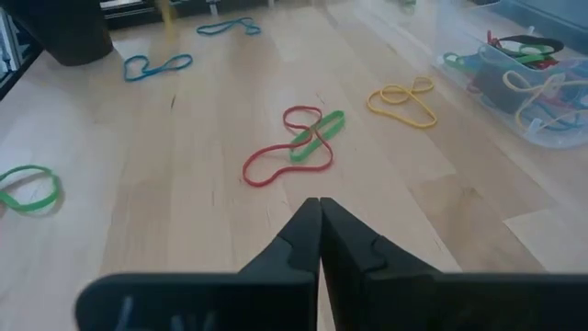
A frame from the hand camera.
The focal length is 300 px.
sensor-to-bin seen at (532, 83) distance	24.5 cm
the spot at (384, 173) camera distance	25.0 cm
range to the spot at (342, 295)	7.8 cm
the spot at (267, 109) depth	32.9 cm
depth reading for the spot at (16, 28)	48.5 cm
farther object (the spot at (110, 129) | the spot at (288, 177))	The spot at (110, 129)
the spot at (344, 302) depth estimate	7.6 cm
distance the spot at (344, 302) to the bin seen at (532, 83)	27.2 cm
